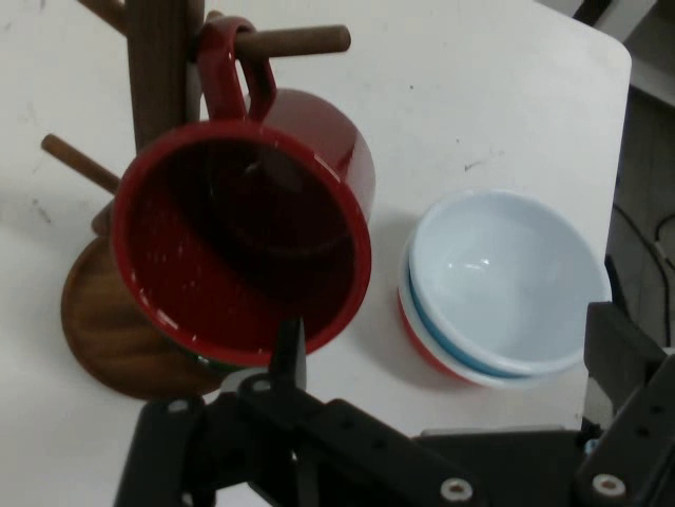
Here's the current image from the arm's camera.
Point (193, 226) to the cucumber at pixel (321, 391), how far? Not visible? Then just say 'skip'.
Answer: skip
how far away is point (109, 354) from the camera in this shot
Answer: Around 424 millimetres
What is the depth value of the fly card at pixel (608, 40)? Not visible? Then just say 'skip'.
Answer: skip
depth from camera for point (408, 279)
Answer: Around 436 millimetres
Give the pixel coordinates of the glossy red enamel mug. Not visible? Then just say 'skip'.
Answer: (248, 231)
